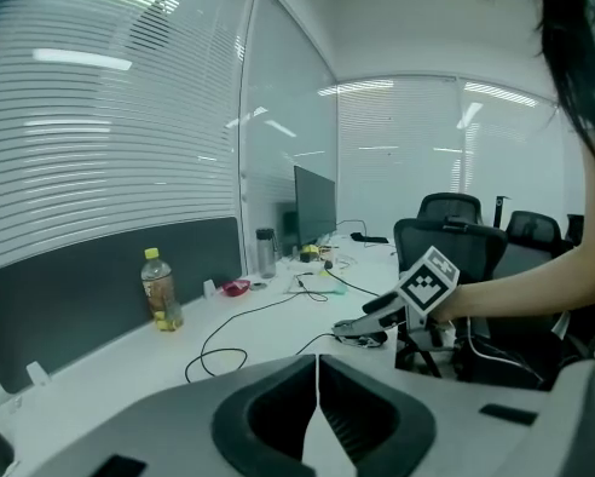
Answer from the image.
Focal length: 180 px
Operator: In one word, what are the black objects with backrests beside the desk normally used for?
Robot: Sitting
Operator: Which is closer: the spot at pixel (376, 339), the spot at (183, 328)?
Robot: spot at pixel (376, 339)
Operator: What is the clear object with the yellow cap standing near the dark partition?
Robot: It is a plastic drink bottle with a label on it.
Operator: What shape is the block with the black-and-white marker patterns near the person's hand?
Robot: Roughly a cube
